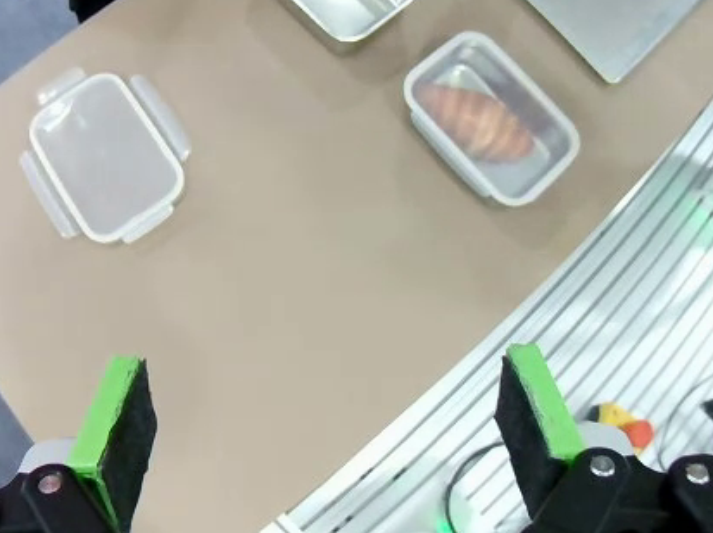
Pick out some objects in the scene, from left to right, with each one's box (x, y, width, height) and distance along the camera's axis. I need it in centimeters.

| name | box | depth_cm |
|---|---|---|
| clear plastic container | [21, 69, 169, 174] | 67.8 |
| clear plastic container | [404, 31, 176, 176] | 71.5 |

